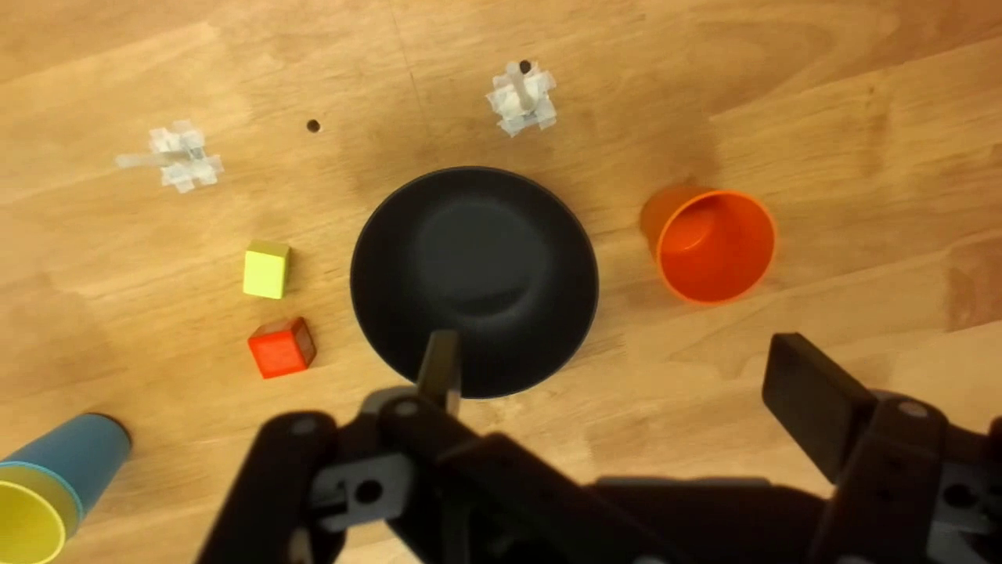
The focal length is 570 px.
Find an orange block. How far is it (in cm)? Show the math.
Location: (281, 351)
Opposite edges: (274, 323), (291, 374)
Span in the image = √((291 - 274)² + (374 - 323)²) = 54 px
Real span ≈ 4.2 cm
Distance from the camera = focal length · real span / span in the image = 570 · 4.2 / 54 = 44.3 cm
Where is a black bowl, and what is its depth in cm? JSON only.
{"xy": [470, 258], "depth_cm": 45.2}
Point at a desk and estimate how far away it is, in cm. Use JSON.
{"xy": [657, 71], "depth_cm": 40.9}
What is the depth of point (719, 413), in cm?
50.6
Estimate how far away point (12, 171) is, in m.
0.425
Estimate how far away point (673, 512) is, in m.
0.089
